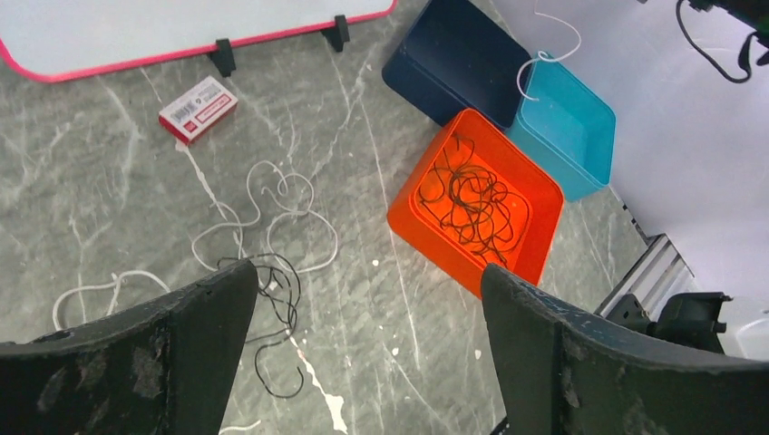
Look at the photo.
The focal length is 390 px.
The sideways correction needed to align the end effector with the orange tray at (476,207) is 12.4 cm to the right.
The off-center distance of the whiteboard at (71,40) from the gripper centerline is 26.2 cm to the left.
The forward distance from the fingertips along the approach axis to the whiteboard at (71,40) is 24.4 cm.
